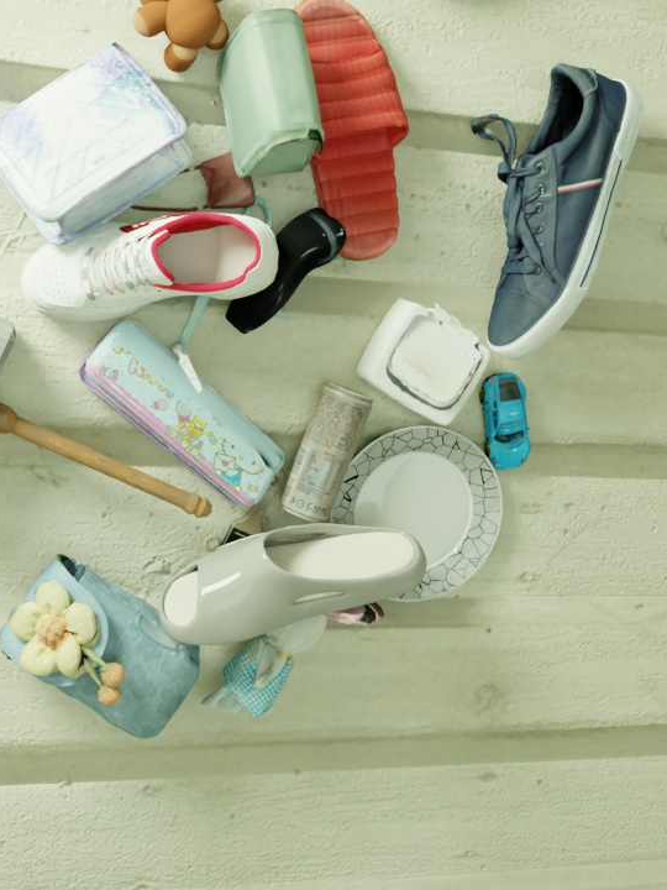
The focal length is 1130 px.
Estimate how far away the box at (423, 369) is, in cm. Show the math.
Edges: (376, 327), (476, 387)
Physical size across the line of sight: about 11.5 cm
Apparent size = sqrt((476 - 376)^2 + (387 - 327)^2) = 117 px
Depth = focal length * physical size / apparent size = 1130 * 11.5 / 117 = 111.1 cm
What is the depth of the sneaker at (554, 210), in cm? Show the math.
Edges: (584, 68), (494, 353)
Physical size across the line of sight: about 29.3 cm
Apparent size = sqrt((584 - 494)^2 + (353 - 68)^2) = 299 px
Depth = focal length * physical size / apparent size = 1130 * 29.3 / 299 = 110.7 cm
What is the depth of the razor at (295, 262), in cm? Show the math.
Edges: (227, 320), (335, 218)
Physical size across the line of sight: about 14.2 cm
Apparent size = sqrt((335 - 227)^2 + (320 - 218)^2) = 149 px
Depth = focal length * physical size / apparent size = 1130 * 14.2 / 149 = 107.7 cm
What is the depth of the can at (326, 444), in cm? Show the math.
Edges: (350, 389), (298, 519)
Physical size across the line of sight: about 14.0 cm
Apparent size = sqrt((350 - 298)^2 + (519 - 389)^2) = 140 px
Depth = focal length * physical size / apparent size = 1130 * 14.0 / 140 = 113.0 cm
